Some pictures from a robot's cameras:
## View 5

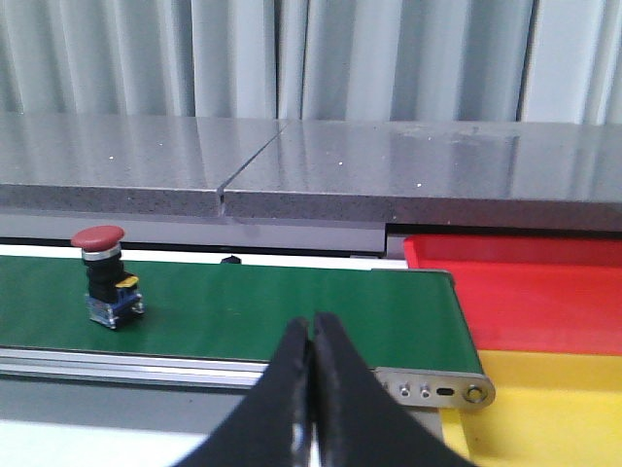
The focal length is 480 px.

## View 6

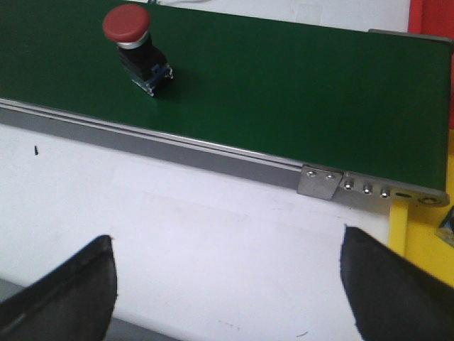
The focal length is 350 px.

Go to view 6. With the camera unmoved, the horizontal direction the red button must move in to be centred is right.
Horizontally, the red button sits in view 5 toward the left.
